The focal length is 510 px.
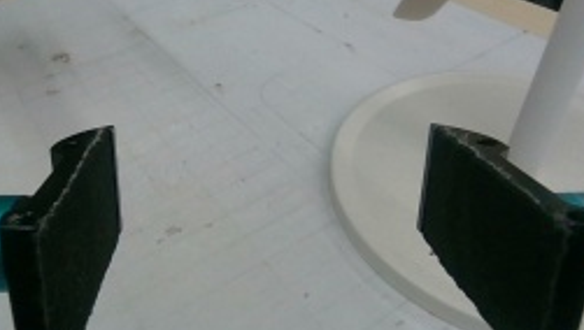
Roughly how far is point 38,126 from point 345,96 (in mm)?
231

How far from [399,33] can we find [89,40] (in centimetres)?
28.2

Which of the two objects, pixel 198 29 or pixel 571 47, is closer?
pixel 571 47

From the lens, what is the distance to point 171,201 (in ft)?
0.993

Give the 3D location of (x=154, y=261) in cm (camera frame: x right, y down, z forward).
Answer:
(-7.4, 5.2, 26.9)

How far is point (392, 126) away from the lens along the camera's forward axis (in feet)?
1.107

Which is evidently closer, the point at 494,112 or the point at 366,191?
the point at 366,191

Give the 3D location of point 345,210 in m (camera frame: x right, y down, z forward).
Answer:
(0.028, 0.024, 0.284)

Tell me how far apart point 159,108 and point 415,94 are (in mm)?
184

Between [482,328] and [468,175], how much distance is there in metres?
0.171

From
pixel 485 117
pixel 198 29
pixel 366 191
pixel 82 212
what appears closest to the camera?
pixel 82 212

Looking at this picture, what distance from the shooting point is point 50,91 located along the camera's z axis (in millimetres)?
390

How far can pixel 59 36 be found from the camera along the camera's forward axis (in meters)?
0.461

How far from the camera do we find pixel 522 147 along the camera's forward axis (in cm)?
28.9

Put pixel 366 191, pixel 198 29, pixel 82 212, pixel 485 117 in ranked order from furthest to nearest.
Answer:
pixel 198 29 > pixel 485 117 > pixel 366 191 > pixel 82 212

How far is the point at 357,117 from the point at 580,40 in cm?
13.5

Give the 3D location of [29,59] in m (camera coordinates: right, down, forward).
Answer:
(-0.240, -0.097, 0.430)

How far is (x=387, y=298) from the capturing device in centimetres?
25.7

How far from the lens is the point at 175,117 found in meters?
0.364

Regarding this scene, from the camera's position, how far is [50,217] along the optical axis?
6.6 centimetres

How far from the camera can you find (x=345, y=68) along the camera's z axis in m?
0.410

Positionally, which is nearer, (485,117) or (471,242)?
(471,242)

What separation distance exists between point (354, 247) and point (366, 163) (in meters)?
0.057
